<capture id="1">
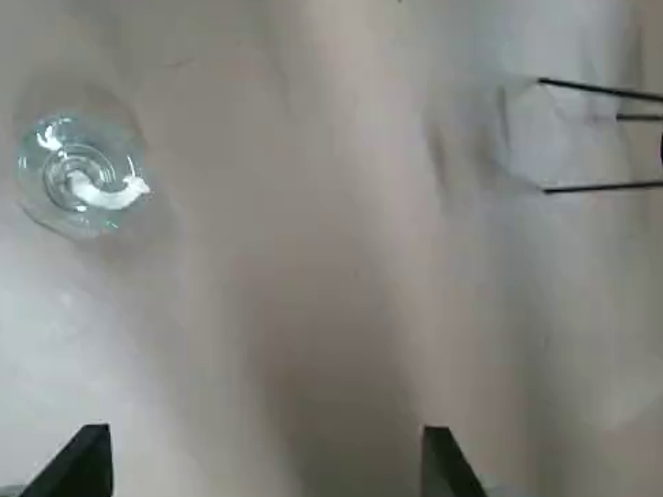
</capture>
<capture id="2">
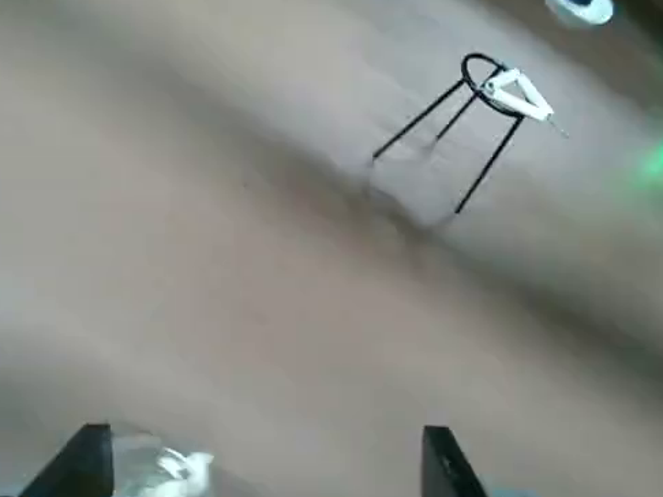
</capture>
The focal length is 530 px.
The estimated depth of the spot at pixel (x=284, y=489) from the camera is 352 mm.
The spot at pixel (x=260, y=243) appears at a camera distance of 454 mm.
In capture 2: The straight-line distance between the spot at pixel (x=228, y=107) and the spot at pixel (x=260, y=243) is 161 mm.
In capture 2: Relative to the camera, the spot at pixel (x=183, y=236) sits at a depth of 424 mm.
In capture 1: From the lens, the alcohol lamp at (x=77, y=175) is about 364 mm away.
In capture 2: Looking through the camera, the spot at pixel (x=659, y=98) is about 1057 mm away.
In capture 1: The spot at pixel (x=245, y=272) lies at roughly 436 mm from the camera.
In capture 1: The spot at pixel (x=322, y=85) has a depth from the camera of 425 mm.
